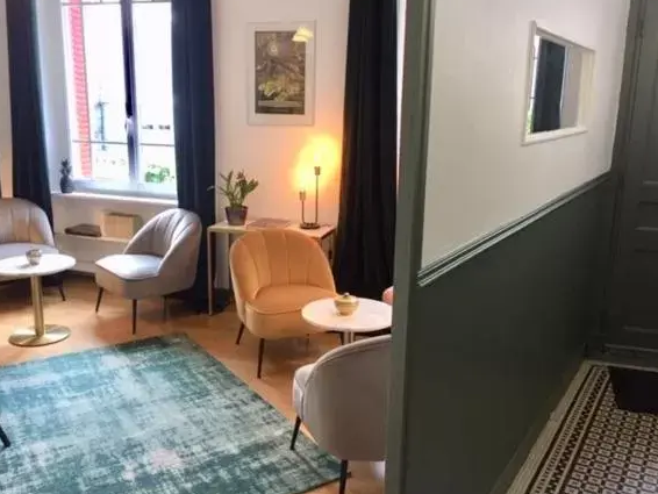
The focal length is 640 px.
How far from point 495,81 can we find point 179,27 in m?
3.33

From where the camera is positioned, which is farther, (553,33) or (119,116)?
(119,116)

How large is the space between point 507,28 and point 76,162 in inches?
181

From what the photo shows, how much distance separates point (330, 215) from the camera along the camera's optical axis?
478cm

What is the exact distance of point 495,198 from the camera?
213cm

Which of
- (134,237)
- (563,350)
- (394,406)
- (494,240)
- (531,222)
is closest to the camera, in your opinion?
(394,406)

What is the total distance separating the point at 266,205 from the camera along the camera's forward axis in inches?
196

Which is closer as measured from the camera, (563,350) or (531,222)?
(531,222)

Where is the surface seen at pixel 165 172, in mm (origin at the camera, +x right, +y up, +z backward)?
(-1398, 637, -5420)

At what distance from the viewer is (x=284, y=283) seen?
4134mm

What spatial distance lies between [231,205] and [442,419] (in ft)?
10.2

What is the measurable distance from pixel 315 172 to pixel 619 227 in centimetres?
205

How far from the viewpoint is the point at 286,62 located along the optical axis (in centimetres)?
467

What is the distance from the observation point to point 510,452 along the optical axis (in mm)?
2724

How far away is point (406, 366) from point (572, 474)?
1618 millimetres

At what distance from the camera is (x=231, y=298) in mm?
5180

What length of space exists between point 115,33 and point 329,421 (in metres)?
4.13

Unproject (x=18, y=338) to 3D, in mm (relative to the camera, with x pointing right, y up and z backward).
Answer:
(-2123, -627, -4295)

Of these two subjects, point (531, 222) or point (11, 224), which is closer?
point (531, 222)

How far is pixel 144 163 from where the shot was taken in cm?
545

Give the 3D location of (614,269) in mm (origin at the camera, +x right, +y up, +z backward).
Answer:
(1831, -142, -4130)

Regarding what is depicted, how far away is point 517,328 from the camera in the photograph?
2541 mm

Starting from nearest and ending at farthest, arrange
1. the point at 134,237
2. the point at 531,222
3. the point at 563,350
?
the point at 531,222 < the point at 563,350 < the point at 134,237
